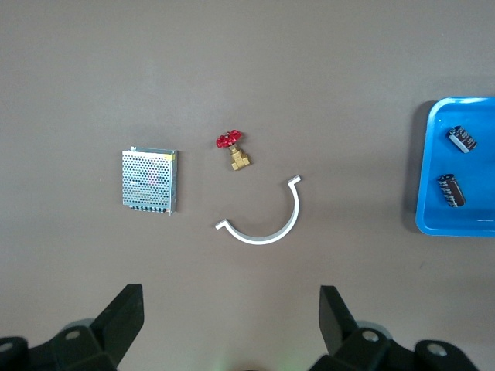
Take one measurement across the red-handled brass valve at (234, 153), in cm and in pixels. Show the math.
True size ≈ 7.3 cm
Opposite edges: (226, 133), (240, 168)
Size in pixels = √((240 - 226)² + (168 - 133)²) = 38 px
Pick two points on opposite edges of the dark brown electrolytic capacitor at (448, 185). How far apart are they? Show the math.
True size ≈ 6.7 cm
Opposite edges: (443, 174), (459, 206)
Size in pixels = √((459 - 443)² + (206 - 174)²) = 36 px
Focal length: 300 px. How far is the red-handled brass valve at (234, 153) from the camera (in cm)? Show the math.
Depth = focal length · true size / size in pixels = 300 · 7.3 / 38 = 57.6 cm
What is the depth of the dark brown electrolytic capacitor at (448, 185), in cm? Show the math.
Depth = focal length · true size / size in pixels = 300 · 6.7 / 36 = 55.8 cm
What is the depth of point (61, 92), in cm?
60.4
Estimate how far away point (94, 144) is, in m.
0.621
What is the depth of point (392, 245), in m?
0.628
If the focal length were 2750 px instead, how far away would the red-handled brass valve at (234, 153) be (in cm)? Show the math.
Depth = focal length · true size / size in pixels = 2750 · 7.3 / 38 = 528.3 cm
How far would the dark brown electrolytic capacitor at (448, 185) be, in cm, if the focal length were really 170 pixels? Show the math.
Depth = focal length · true size / size in pixels = 170 · 6.7 / 36 = 31.6 cm
